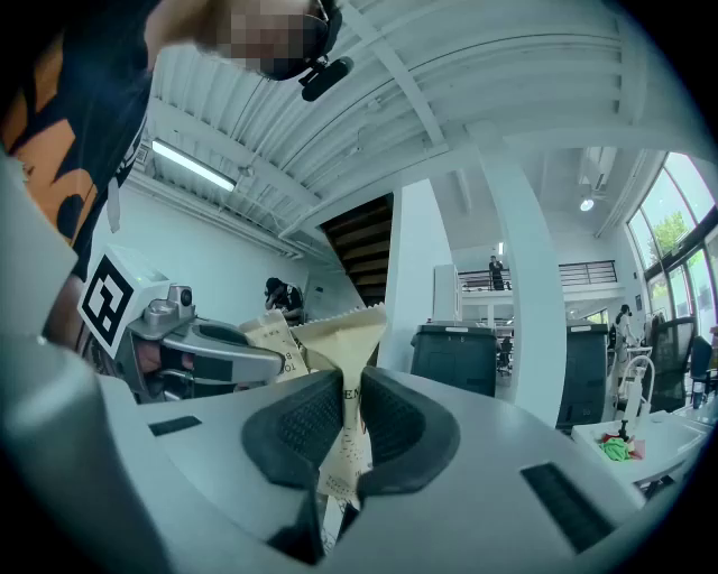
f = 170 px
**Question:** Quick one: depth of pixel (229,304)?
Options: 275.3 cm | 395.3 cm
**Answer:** 275.3 cm

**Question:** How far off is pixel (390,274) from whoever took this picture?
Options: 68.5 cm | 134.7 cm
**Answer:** 134.7 cm

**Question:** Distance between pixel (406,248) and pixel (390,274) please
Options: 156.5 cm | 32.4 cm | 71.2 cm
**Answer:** 32.4 cm

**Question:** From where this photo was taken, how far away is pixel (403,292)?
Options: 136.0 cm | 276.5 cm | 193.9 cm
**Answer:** 136.0 cm

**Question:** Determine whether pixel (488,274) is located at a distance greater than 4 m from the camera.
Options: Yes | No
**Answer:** Yes

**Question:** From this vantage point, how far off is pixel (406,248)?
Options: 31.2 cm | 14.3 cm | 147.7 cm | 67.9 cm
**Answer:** 147.7 cm

